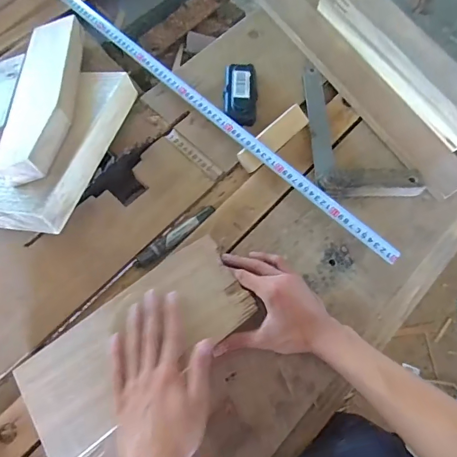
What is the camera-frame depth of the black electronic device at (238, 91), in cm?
59.5
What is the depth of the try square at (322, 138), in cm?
57.7
